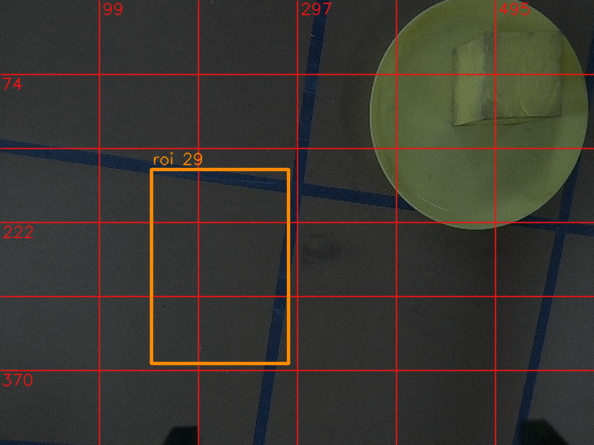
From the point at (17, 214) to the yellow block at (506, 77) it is 376 millimeters.
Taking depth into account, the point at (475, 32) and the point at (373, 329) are 259 millimeters apart.
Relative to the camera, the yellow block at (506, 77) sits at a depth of 369 millimeters.
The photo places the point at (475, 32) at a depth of 422 millimeters.
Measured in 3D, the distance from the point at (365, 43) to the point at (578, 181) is 221 millimeters.
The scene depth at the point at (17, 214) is 405 millimeters.
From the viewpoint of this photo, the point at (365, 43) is 417 millimeters away.
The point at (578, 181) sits 447 millimeters from the camera.
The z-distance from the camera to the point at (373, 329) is 443 millimeters.
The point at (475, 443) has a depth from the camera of 464 millimeters.
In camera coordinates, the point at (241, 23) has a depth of 406 millimeters.
